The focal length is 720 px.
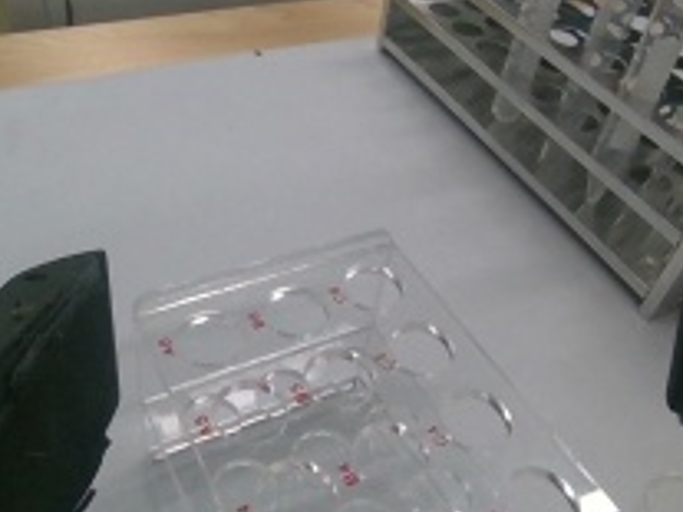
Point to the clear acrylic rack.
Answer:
[361,447]

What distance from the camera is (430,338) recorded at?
0.19m

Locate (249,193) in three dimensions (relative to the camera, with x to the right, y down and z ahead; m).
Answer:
(-0.043, -0.029, 0.335)

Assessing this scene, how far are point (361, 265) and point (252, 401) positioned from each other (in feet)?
0.18

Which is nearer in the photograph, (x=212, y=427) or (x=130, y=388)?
(x=212, y=427)

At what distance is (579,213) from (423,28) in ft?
0.49

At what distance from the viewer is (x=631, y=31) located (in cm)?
34.6

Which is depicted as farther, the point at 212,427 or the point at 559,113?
the point at 559,113

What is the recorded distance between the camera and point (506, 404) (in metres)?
0.18

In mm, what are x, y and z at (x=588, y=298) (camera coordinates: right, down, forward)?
(106, 19, 311)

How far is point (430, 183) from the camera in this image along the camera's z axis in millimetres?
359

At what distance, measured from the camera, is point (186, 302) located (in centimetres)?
18.6

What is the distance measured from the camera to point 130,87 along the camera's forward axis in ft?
1.28

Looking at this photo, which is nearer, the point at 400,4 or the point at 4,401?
the point at 4,401

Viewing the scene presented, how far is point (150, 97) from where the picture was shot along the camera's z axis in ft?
1.26

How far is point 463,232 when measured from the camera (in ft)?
1.10

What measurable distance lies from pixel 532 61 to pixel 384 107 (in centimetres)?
9.0

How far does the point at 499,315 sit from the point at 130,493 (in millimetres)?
161
